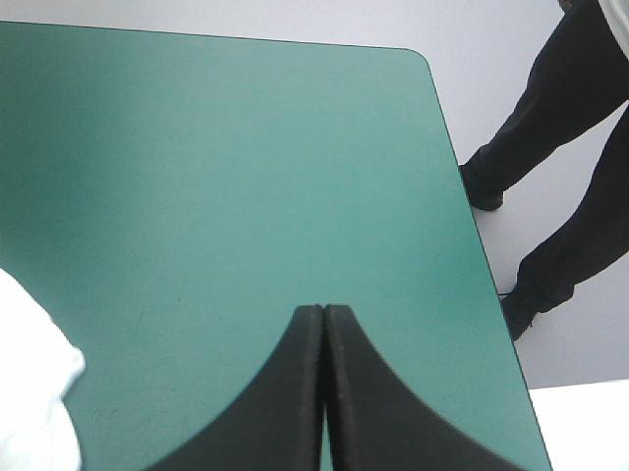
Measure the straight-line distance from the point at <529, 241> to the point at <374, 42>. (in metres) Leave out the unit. 0.882
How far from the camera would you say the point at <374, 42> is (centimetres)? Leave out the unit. 178.0
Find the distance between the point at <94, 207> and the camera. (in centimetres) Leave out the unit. 50.4
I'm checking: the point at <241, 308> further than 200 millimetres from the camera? yep
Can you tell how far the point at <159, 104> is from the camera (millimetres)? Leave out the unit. 589
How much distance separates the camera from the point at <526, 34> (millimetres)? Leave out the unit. 1969
